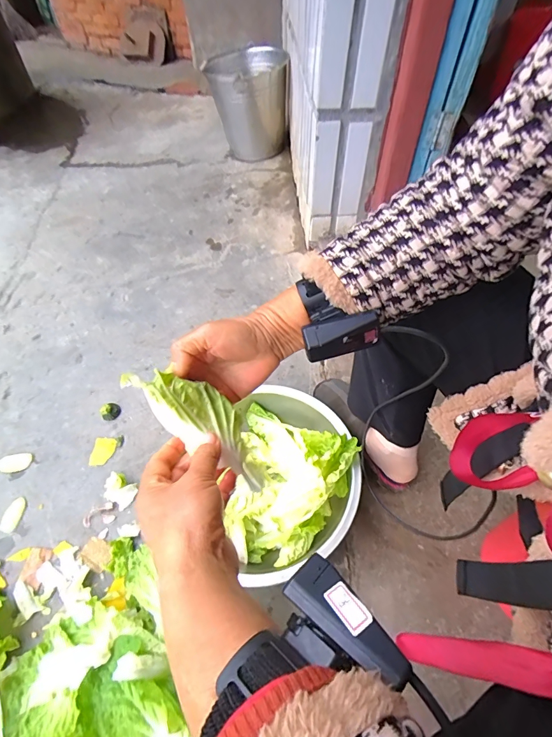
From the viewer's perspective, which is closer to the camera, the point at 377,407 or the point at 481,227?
the point at 481,227

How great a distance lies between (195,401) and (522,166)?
0.30 meters

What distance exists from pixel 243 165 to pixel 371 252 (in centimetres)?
139.7

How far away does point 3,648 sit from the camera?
56.0 centimetres

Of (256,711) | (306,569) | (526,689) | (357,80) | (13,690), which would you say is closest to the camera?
(256,711)

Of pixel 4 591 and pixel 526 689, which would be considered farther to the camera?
pixel 4 591

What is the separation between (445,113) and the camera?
2.669 feet

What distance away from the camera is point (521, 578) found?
0.930 ft

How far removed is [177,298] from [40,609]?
0.75 metres

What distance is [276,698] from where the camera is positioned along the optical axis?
0.473 feet

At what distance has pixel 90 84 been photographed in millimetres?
2110

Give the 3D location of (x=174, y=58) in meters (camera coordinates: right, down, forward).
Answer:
(-0.611, -1.871, 2.247)

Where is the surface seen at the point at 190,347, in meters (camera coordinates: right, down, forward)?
(-0.076, -0.018, 0.326)

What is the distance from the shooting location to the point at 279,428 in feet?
2.34

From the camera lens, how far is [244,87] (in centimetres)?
130.5

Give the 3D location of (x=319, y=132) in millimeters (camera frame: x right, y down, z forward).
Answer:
(103, -551, 865)

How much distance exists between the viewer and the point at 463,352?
0.40m

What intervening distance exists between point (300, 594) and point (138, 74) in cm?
279.7

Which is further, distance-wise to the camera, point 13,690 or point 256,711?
point 13,690

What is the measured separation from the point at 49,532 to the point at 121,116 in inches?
79.85

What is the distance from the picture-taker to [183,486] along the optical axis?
0.832 feet

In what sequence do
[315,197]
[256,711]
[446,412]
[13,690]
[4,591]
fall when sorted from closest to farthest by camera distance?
[256,711]
[446,412]
[13,690]
[4,591]
[315,197]

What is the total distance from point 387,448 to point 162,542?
1.586 feet
